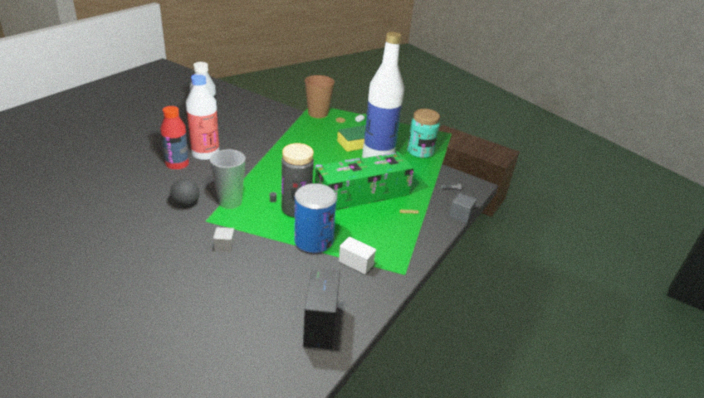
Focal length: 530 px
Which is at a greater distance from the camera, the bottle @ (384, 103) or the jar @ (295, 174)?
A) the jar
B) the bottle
B
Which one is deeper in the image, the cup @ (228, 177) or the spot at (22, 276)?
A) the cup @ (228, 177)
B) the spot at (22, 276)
A
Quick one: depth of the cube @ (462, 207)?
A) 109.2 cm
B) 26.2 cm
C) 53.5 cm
A
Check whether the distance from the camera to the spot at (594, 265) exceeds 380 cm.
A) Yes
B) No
B
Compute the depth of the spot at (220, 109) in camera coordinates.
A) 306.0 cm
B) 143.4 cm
B
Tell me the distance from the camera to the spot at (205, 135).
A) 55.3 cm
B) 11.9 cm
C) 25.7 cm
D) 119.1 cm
D
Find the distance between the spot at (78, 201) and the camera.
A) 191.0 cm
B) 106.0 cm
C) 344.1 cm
B
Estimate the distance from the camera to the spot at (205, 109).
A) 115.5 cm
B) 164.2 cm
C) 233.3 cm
A
